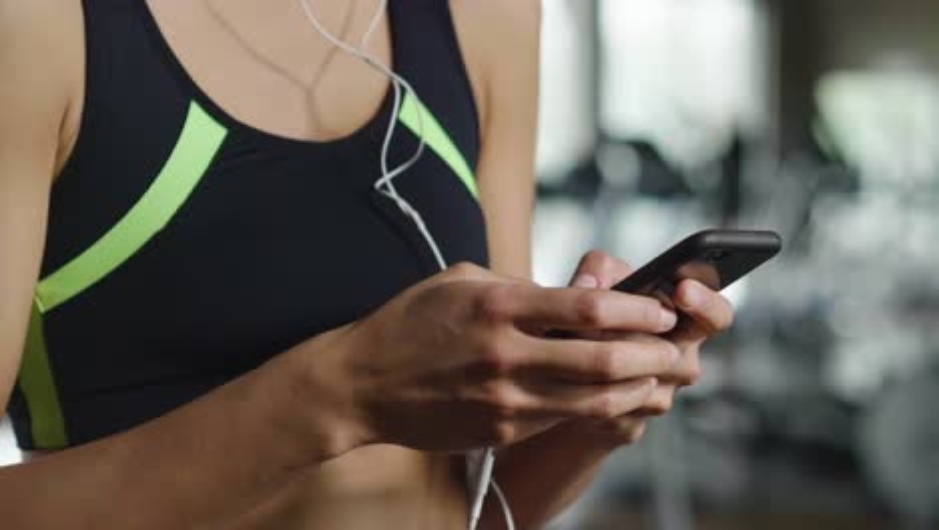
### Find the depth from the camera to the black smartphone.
978 millimeters.

